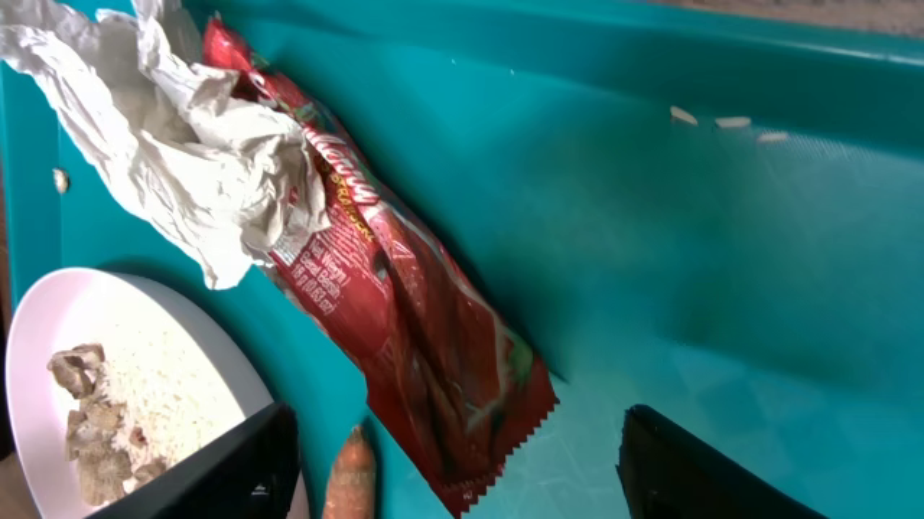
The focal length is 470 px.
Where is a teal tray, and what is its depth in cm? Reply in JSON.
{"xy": [695, 254], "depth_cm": 11.0}
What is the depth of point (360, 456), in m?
0.155
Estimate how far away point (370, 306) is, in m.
0.126
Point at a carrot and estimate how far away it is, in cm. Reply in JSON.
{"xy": [351, 483], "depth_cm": 15.4}
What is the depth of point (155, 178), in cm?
11.7
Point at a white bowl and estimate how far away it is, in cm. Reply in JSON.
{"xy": [68, 296], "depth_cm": 20.8}
